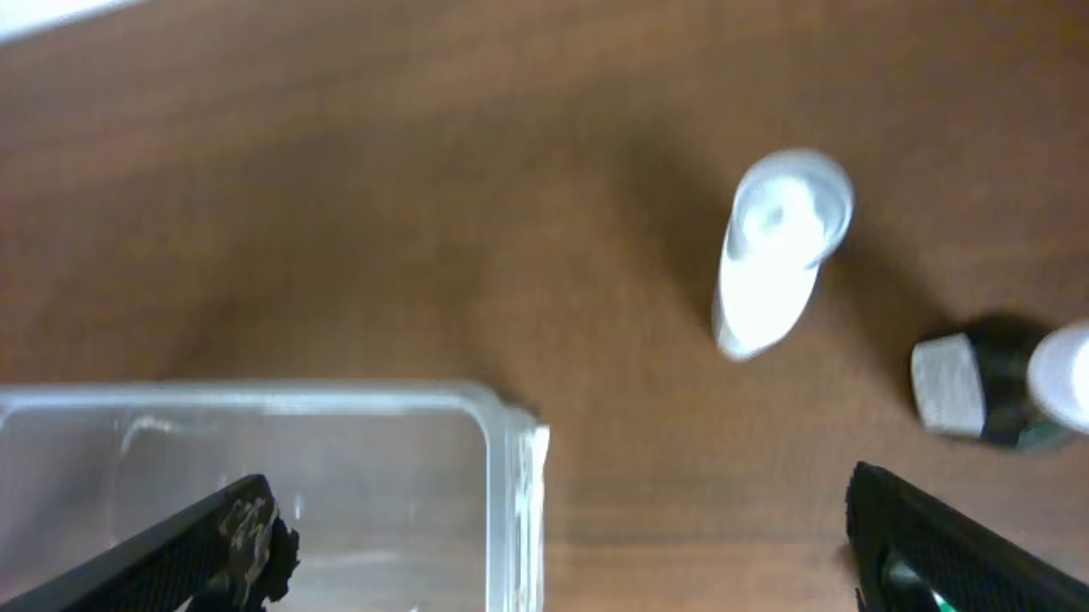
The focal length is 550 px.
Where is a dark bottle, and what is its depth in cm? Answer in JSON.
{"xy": [999, 374], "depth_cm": 18.5}
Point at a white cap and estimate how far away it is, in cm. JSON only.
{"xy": [1060, 356], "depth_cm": 15.7}
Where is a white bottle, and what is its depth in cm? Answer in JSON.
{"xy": [795, 194], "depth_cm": 15.3}
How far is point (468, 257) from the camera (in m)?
0.324
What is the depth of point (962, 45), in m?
0.274
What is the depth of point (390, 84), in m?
0.364
